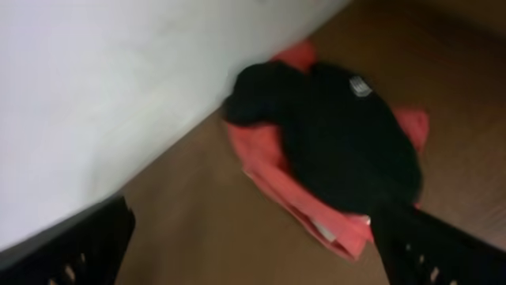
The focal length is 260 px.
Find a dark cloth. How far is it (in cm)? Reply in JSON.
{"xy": [350, 153], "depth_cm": 31.8}
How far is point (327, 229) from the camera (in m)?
0.307
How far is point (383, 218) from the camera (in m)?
0.084
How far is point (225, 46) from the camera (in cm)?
43.7
